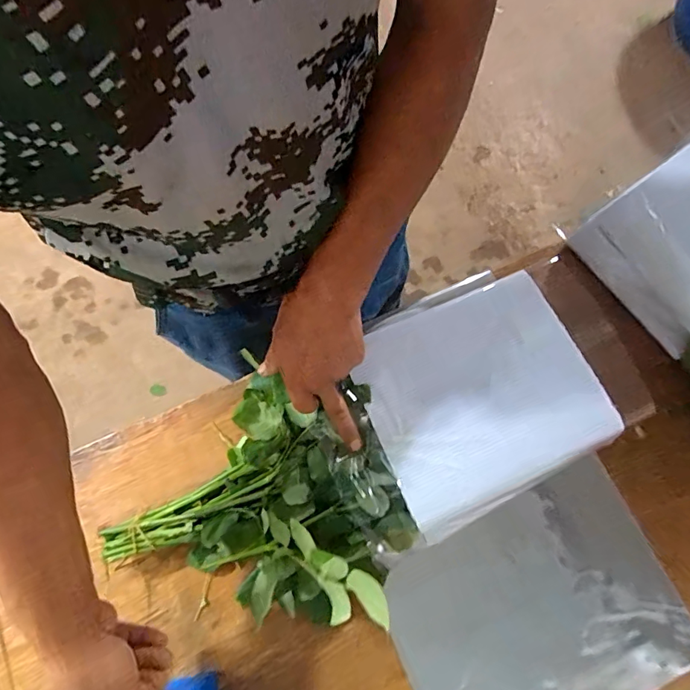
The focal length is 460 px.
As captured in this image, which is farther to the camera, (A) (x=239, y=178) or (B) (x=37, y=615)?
(B) (x=37, y=615)

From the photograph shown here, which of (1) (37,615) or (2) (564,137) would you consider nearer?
(1) (37,615)

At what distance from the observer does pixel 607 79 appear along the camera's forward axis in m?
1.522

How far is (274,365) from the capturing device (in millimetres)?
454

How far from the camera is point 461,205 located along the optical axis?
147.8cm

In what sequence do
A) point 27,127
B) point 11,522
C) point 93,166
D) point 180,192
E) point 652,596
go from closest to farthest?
point 27,127
point 93,166
point 180,192
point 11,522
point 652,596

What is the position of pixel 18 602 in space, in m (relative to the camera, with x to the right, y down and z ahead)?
(-0.237, 0.187, 0.334)

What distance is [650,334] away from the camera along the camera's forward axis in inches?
23.26

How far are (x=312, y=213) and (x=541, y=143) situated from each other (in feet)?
4.770

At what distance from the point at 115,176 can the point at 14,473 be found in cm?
22.6

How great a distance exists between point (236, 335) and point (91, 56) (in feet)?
1.290

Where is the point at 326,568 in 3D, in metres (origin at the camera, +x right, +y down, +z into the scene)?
(-0.017, 0.198, 0.408)

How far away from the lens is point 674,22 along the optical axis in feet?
4.881

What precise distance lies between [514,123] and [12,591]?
172.0 centimetres

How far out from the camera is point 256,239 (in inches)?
13.71

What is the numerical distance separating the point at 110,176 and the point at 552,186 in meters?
1.525

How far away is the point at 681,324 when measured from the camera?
0.535 m

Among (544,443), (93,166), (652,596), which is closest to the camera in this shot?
(93,166)

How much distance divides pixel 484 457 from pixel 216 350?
35.6cm

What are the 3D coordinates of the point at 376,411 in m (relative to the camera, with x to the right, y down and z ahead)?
(0.033, 0.068, 0.476)

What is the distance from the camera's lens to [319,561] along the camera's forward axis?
1.347 feet

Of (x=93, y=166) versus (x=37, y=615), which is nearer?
(x=93, y=166)

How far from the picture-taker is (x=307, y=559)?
1.384ft
